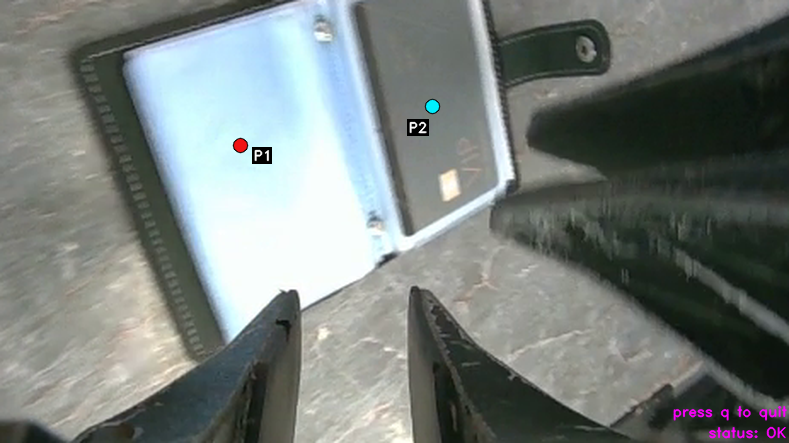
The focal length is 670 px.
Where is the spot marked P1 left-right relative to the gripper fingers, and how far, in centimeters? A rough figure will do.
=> 3 centimeters to the left
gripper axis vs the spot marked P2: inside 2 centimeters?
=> no
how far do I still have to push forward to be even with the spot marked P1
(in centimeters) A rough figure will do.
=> roughly 7 centimeters
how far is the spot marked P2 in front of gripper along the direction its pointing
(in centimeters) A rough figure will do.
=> roughly 11 centimeters
